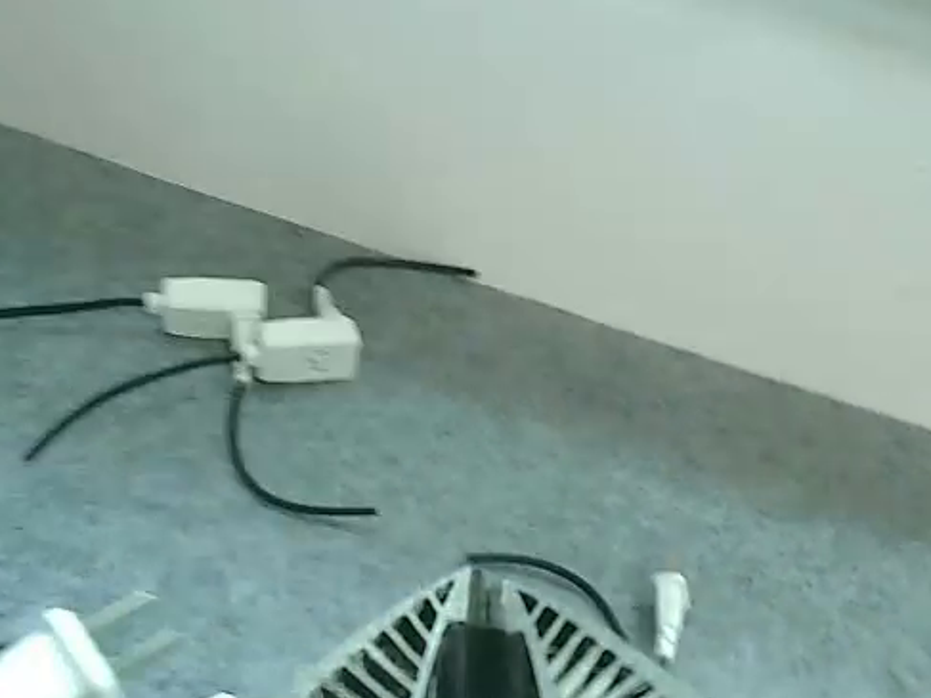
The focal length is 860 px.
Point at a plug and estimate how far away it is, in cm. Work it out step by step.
Position in the image: (195, 306)
Edge pixels: (145, 305), (266, 311)
Apparent size = sqrt((266 - 145)^2 + (311 - 305)^2) = 121 px
Real size: about 6.6 cm
Distance from the camera = focal length * real size / apparent size = 860 * 6.6 / 121 = 46.9 cm
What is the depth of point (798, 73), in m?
0.447
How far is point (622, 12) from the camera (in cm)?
45.1
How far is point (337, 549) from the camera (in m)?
0.412
